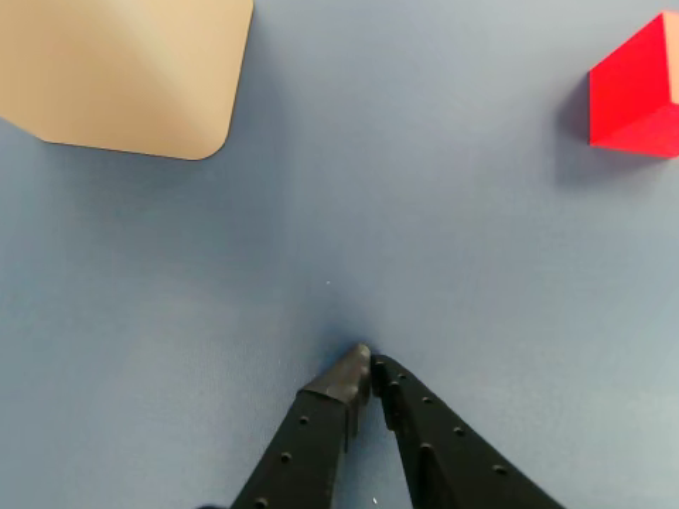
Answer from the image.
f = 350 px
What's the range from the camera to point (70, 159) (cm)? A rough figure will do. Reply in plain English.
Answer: The distance between the lens and point (70, 159) is 14 cm.
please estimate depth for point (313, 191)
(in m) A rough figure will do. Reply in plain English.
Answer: Looking through the camera, point (313, 191) is about 0.14 m away.
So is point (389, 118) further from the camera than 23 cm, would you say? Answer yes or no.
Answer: No.
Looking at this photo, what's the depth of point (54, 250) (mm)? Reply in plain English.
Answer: The z-distance from the camera to point (54, 250) is 134 mm.
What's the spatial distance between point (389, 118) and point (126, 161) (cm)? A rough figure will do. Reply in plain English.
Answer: The estimated distance from point (126, 161) to point (389, 118) is 12 cm.
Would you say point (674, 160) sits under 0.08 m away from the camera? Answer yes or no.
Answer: No.
